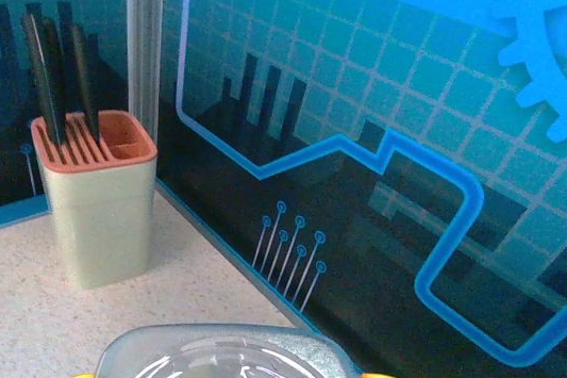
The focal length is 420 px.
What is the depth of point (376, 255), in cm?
49.1
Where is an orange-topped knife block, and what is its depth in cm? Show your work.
Position in the image: (97, 182)
Edge pixels: (49, 206), (154, 182)
Size in pixels = √((154 - 49)² + (206 - 182)²) = 108 px
True size ≈ 12.7 cm
Depth = focal length · true size / size in pixels = 420 · 12.7 / 108 = 49.4 cm
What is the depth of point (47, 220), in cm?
67.9
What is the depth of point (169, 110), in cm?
72.3
